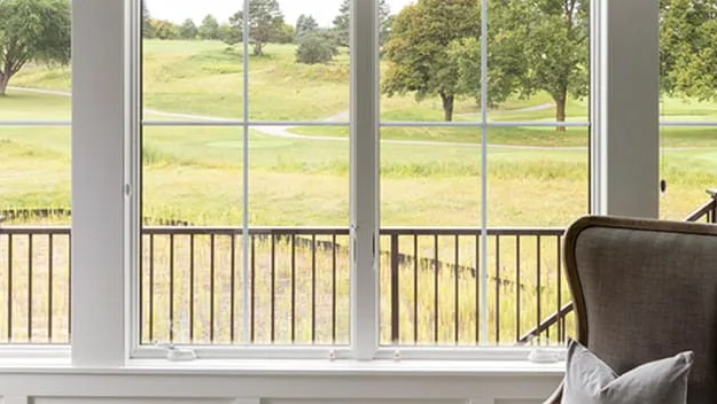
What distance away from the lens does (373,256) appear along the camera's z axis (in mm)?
4295

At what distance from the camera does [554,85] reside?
14.0ft

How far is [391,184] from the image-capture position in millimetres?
4308

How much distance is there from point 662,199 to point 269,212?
136cm

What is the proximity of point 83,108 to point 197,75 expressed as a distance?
412 millimetres

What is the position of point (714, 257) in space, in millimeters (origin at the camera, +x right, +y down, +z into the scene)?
(1013, 159, 3541)

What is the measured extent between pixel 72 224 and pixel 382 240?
107 centimetres

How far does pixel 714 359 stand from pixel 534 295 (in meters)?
0.91

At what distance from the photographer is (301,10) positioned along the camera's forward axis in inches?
169

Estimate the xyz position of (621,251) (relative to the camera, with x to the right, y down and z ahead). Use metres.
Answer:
(0.77, 0.15, 3.66)

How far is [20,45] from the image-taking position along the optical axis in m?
4.29

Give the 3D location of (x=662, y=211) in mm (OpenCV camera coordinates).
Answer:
(1048, 34, 4280)

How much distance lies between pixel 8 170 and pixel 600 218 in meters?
2.04

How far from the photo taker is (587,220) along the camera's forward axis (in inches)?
148

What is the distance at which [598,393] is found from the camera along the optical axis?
135 inches

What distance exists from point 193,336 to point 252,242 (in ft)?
1.30

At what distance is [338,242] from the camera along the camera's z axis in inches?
170

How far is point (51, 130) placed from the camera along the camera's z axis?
4307 mm
